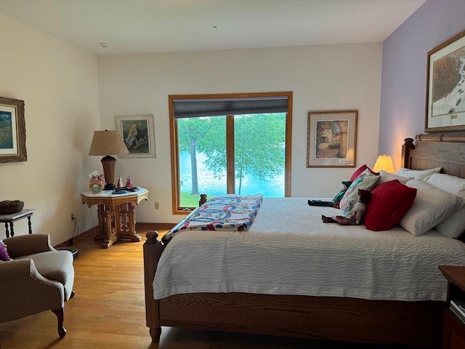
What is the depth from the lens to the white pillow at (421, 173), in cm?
250.4
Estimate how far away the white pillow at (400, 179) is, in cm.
239.6
